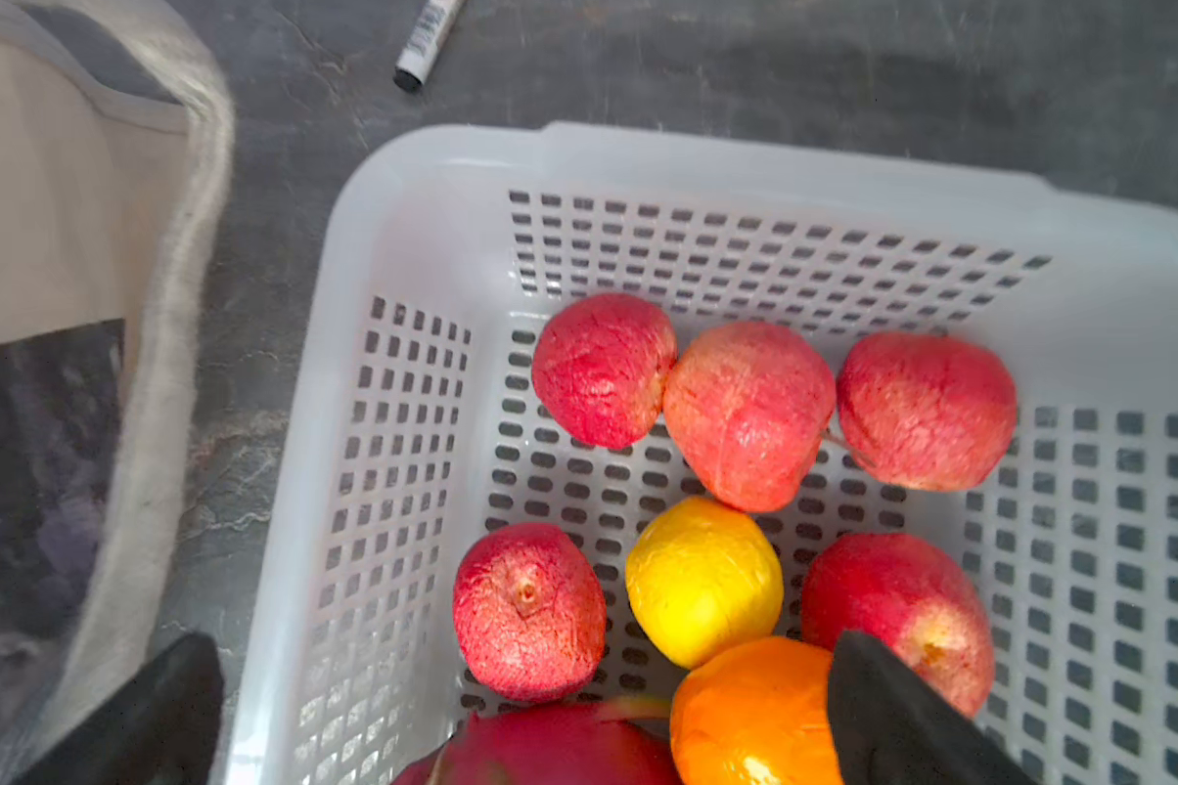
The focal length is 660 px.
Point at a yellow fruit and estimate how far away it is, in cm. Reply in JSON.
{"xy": [704, 564], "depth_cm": 22.0}
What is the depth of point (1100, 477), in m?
0.205
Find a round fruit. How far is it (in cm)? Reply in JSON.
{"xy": [927, 393], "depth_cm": 21.8}
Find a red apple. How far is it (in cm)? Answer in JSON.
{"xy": [887, 588], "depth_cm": 21.7}
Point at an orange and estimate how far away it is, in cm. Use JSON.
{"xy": [750, 739], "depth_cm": 18.7}
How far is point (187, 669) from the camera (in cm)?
8.9
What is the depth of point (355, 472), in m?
0.208
